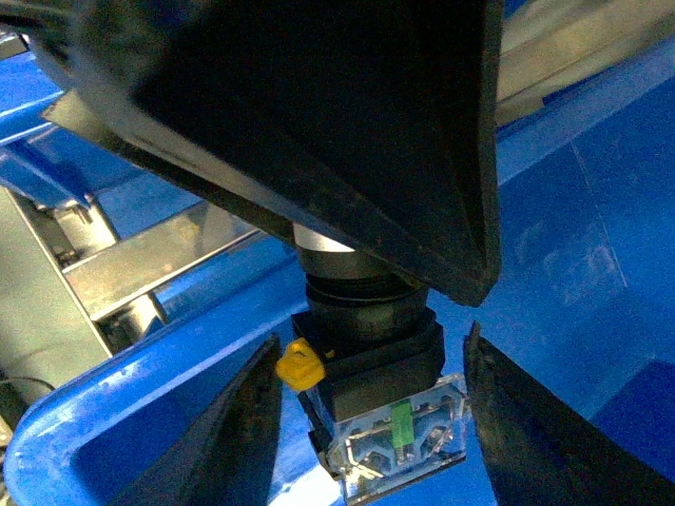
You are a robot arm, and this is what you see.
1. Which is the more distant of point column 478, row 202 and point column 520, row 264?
Point column 520, row 264 sits farther back.
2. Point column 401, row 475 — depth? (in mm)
Estimated at 104 mm.
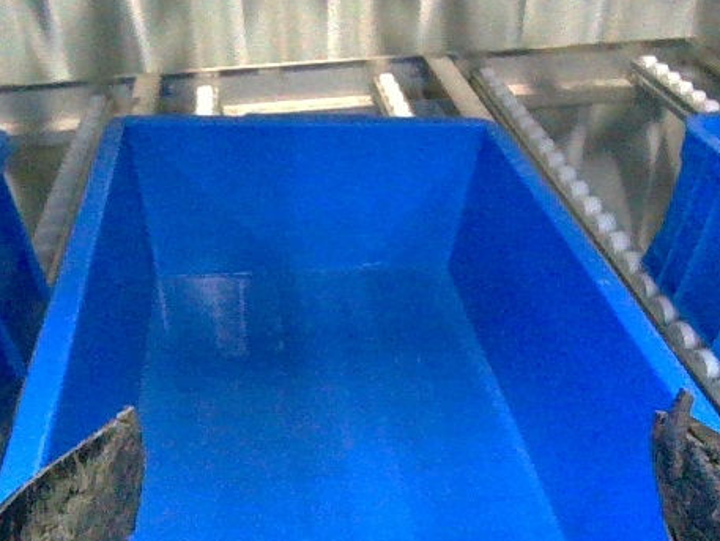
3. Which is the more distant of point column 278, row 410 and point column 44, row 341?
Point column 278, row 410 sits farther back.
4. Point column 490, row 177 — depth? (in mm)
Estimated at 591 mm.
